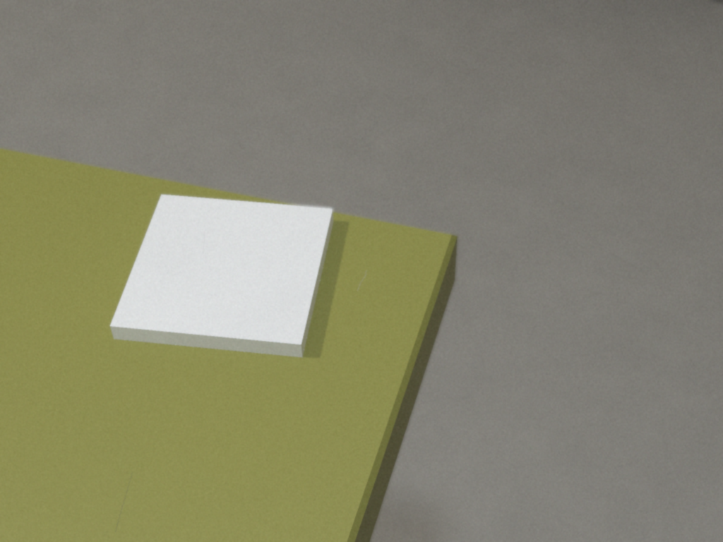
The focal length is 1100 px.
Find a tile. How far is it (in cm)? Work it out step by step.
Position in the image: (226, 276)
Edge pixels: (134, 265), (318, 283)
Apparent span = √((318 - 134)² + (283 - 265)²) = 185 px
Physical span ≈ 7.0 cm
Depth = focal length · physical span / apparent span = 1100 · 7.0 / 185 = 41.6 cm
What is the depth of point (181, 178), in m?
1.41
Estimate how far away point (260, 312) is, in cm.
39.4
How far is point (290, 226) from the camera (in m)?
0.42
